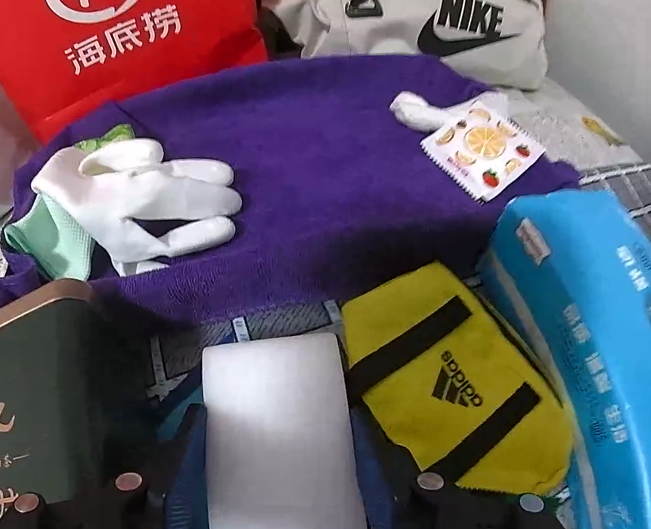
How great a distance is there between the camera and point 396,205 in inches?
7.94

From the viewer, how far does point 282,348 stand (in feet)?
0.400

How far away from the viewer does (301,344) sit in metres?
0.124

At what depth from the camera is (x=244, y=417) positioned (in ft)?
0.351

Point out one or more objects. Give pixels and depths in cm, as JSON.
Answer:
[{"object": "purple towel", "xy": [284, 164], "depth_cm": 22.3}, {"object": "white foam block", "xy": [279, 454], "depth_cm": 10.1}, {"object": "white glove", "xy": [146, 199], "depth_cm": 15.3}, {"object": "mint-green cloth", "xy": [59, 239], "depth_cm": 16.3}, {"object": "dark green tea tin", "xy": [18, 384], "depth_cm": 7.8}]

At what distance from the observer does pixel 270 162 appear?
0.224 m

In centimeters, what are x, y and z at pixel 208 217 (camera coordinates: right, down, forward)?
(-6.1, -2.6, 17.9)

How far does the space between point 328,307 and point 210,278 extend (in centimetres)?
5.7

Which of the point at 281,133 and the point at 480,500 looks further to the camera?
the point at 281,133

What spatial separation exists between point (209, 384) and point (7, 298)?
0.124 metres

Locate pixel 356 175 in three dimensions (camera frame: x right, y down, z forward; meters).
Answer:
(0.020, -0.055, 0.216)

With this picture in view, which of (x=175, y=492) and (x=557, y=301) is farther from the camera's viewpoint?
(x=557, y=301)

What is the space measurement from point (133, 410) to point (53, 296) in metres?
0.053

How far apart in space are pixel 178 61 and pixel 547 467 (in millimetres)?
353

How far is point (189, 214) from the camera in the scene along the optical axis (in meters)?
0.171

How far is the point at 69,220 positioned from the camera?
15.4 centimetres

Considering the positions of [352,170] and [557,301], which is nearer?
[557,301]

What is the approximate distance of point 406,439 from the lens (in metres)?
0.113
